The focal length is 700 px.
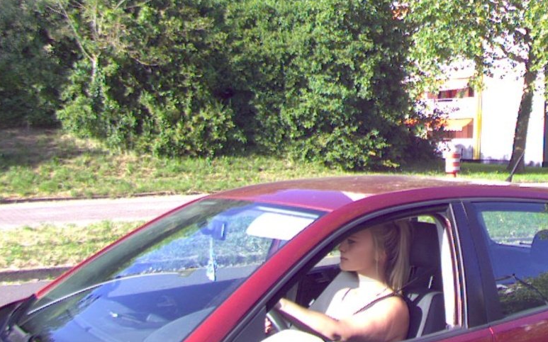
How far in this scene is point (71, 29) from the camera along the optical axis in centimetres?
2069

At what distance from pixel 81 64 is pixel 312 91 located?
21.9 feet

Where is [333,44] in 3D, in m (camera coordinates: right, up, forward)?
(1.96, 3.99, 22.91)

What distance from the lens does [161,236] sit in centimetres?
302

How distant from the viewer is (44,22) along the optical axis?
69.3 feet

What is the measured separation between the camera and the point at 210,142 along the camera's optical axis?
69.5 ft

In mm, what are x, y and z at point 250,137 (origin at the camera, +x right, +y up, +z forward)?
(-650, 1022, 22122)

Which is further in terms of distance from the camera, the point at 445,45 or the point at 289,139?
the point at 289,139

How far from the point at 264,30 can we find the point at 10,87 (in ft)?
24.6

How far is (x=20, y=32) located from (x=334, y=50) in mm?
8923

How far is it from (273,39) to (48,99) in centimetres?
672

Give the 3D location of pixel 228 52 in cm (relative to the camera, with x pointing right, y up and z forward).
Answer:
(-133, 353, 2229)

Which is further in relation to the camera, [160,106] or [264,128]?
[264,128]

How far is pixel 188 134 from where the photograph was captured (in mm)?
21101

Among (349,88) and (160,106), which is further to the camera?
(349,88)

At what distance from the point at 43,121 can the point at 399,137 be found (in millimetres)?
11086

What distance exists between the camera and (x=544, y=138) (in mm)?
42645

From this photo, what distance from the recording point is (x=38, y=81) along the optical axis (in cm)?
2048

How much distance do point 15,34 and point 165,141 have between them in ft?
16.2

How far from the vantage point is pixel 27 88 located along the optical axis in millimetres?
20826

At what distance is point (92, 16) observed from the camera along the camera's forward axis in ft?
68.1
